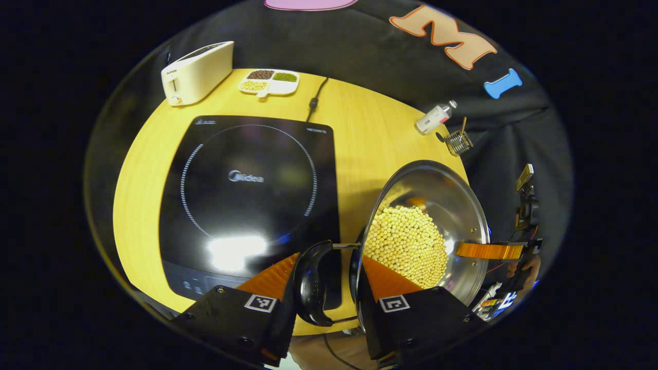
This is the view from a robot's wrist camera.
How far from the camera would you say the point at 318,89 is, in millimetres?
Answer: about 310 millimetres
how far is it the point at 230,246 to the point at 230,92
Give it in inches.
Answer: about 12 inches
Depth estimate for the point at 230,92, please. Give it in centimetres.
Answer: about 23 centimetres
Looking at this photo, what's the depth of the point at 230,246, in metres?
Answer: about 0.15 metres
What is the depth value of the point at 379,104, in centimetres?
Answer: about 36 centimetres
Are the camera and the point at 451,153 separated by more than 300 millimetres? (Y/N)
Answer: Y
